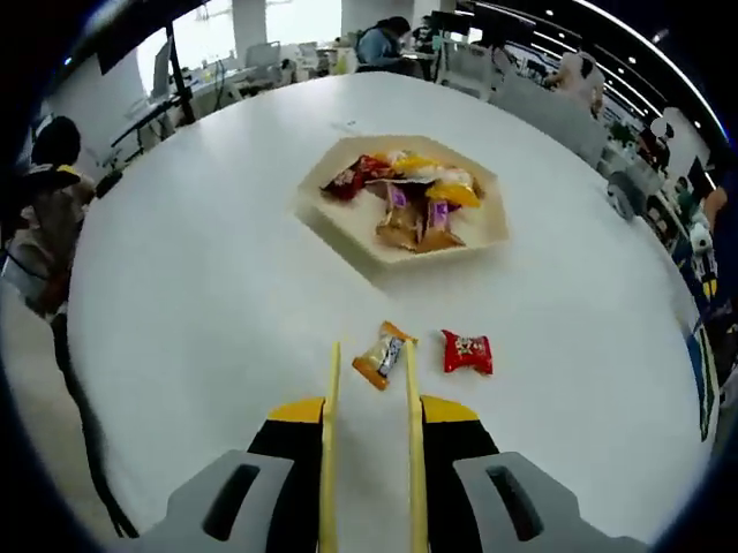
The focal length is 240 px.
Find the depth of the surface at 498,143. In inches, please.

15.0 inches.

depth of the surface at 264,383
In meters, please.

0.146 meters.

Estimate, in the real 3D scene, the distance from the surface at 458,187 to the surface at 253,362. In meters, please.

0.231 meters.

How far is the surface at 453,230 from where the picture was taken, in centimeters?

22.2 centimeters.

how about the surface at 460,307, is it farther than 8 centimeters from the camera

Yep.

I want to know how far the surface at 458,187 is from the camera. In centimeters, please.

21.0 centimeters.

